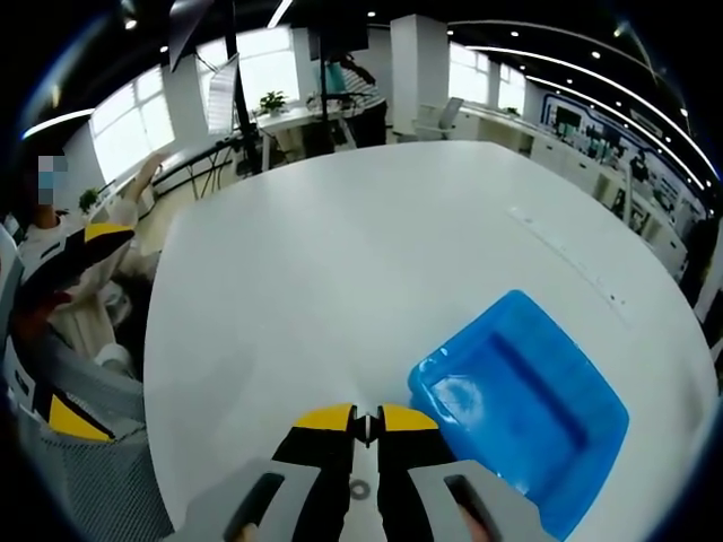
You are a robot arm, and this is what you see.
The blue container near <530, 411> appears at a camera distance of 143 millimeters.
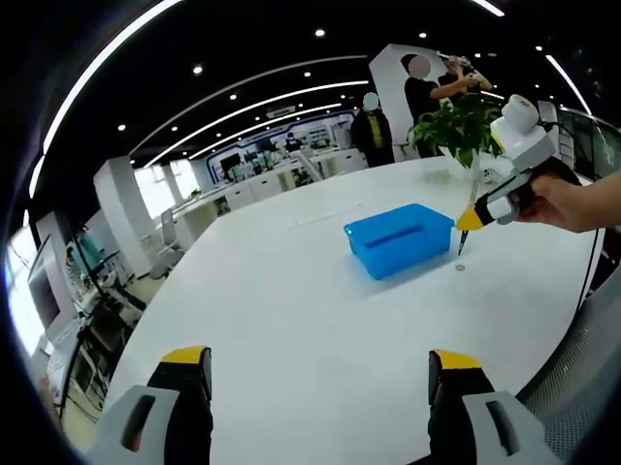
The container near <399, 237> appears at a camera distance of 385 millimeters.
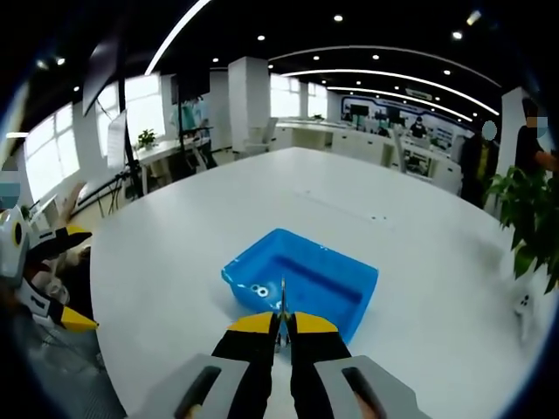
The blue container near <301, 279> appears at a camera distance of 268 millimeters.
